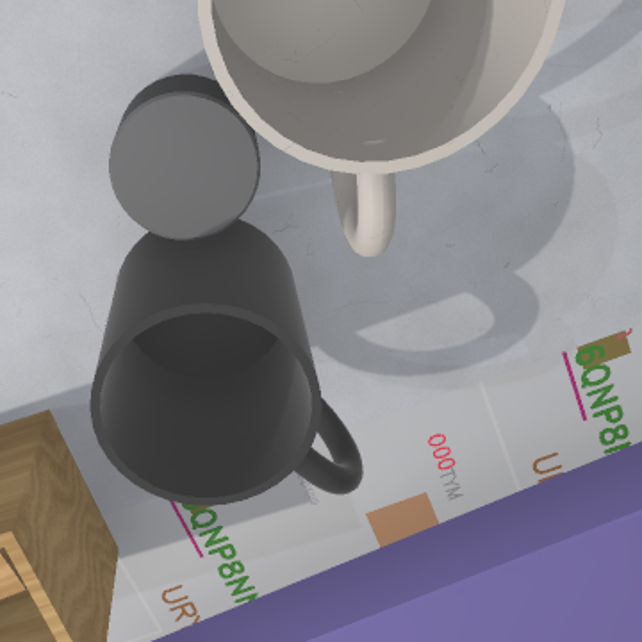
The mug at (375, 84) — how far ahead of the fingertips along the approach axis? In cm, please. 21.9 cm
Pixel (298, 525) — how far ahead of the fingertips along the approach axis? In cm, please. 24.9 cm
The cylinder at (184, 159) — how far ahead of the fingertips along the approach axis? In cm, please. 21.1 cm
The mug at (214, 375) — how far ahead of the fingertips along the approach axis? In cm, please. 24.4 cm
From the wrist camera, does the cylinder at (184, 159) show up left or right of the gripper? left
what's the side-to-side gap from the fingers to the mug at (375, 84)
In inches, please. right 1.7 in
